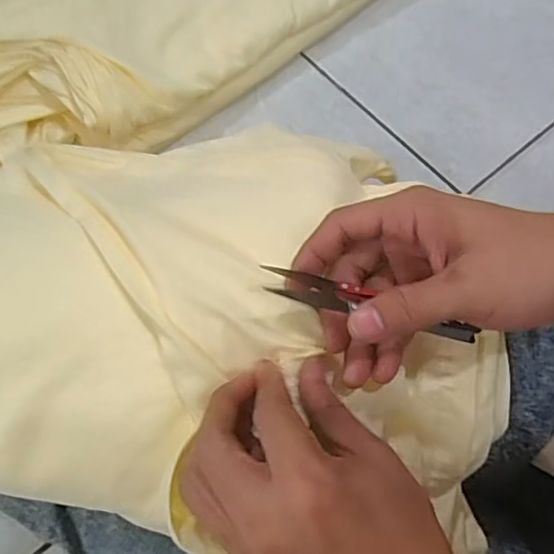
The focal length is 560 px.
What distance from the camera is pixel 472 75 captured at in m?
0.666

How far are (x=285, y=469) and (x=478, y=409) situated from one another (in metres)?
0.135

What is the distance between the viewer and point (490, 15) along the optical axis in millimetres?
706

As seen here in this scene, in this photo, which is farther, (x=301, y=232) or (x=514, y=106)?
(x=514, y=106)

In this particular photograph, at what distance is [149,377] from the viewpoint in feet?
1.021

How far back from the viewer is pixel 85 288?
0.324m

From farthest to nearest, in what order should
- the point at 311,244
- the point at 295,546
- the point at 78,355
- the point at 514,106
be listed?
the point at 514,106 > the point at 78,355 > the point at 311,244 > the point at 295,546

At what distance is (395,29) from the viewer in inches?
26.83

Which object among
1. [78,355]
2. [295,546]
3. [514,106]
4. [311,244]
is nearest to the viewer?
[295,546]

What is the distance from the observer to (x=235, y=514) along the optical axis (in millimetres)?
248

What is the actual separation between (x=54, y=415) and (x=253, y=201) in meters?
0.162

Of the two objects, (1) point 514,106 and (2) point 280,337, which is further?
(1) point 514,106

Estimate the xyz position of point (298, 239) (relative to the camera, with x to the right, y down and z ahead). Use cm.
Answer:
(1.2, -2.2, 31.5)

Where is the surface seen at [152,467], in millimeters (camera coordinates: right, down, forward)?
(-68, 102, 319)

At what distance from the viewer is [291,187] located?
327 millimetres

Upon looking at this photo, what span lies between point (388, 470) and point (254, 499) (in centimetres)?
6.0

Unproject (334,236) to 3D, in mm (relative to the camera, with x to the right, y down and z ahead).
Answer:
(29, -21, 286)

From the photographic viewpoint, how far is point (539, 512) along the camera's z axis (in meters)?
0.355

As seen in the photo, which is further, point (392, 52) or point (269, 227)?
point (392, 52)

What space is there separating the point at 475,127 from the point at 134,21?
1.289 ft

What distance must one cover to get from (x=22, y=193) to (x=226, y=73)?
11.14 inches

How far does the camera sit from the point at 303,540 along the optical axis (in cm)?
23.5
